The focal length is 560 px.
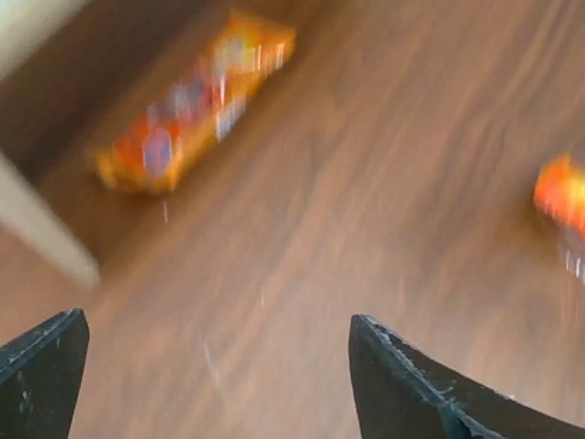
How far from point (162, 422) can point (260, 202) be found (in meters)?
0.17

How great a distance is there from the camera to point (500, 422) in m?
0.08

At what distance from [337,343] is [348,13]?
29.0cm

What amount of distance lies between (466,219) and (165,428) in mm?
257

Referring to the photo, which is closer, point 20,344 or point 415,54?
point 20,344

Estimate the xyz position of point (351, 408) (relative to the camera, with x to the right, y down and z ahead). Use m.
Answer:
(0.038, 0.122, 0.358)

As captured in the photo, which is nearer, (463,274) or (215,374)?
(215,374)

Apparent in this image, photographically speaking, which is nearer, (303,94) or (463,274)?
(463,274)

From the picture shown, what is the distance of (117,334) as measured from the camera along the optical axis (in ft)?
1.22

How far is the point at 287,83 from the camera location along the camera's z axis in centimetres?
46.3

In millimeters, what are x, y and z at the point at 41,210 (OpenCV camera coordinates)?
(-136, -5, 290)

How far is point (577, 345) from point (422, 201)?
5.54 inches

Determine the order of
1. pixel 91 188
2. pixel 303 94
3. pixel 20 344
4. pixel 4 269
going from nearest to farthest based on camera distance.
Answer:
pixel 20 344 → pixel 4 269 → pixel 91 188 → pixel 303 94

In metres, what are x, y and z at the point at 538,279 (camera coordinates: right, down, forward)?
(0.171, 0.042, 0.398)

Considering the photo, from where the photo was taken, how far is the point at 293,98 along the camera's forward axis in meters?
0.46

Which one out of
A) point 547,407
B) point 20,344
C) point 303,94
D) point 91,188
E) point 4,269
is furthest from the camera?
point 303,94

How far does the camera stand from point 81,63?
468 millimetres

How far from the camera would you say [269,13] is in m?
0.49

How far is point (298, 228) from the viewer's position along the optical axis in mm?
410

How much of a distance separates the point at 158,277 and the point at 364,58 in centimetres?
25.0

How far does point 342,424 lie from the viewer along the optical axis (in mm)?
354

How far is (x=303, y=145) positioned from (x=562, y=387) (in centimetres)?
24.6

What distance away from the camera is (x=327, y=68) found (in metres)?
0.47
